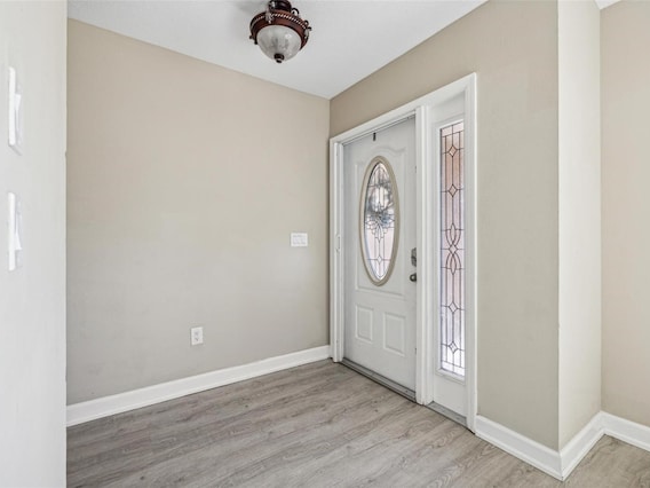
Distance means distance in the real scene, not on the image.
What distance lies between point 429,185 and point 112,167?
2.18 metres

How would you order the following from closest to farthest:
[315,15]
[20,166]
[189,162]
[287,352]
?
[20,166]
[315,15]
[189,162]
[287,352]

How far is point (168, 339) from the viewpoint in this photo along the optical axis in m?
2.56

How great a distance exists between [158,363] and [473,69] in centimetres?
293

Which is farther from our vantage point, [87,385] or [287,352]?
[287,352]

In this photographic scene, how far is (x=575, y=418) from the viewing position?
181 centimetres

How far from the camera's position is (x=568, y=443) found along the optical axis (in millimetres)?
1740

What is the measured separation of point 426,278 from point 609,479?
136cm

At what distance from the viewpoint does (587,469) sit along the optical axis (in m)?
1.72

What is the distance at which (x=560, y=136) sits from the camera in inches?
66.6

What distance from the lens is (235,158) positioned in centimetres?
284

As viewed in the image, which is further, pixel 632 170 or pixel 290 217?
pixel 290 217

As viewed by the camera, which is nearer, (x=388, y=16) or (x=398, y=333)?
(x=388, y=16)

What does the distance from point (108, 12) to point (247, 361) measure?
2.64 metres

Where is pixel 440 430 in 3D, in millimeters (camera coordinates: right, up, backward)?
(711, -1147, -2077)

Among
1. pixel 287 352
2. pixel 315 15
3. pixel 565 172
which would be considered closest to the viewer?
pixel 565 172

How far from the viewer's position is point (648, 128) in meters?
1.88

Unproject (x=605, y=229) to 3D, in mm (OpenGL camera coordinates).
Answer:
(1718, 87, -2029)

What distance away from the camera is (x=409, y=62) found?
8.24ft

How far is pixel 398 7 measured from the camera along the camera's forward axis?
81.2 inches

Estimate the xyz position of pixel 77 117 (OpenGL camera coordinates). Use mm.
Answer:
(-1603, 819, -2247)

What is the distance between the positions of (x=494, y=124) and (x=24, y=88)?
2063mm

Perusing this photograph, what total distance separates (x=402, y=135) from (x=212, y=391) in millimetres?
2481
